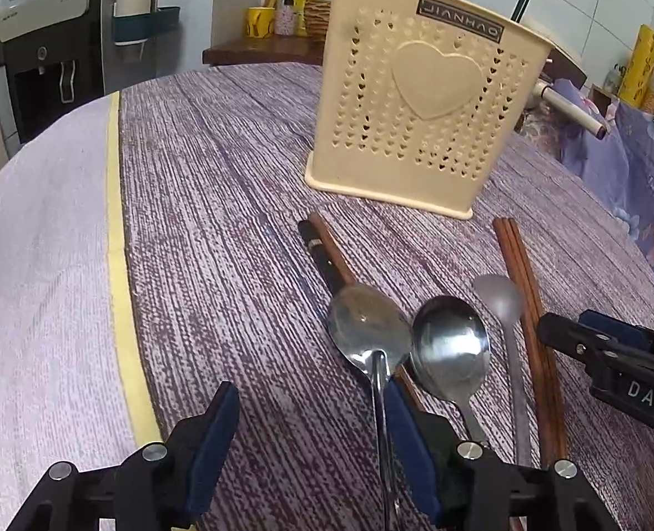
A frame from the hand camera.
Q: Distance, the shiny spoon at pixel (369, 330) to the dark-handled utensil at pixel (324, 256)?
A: 6 centimeters
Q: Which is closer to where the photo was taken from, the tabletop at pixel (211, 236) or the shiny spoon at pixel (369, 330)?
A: The shiny spoon is nearer.
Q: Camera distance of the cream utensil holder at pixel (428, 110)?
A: 19 centimeters, roughly.
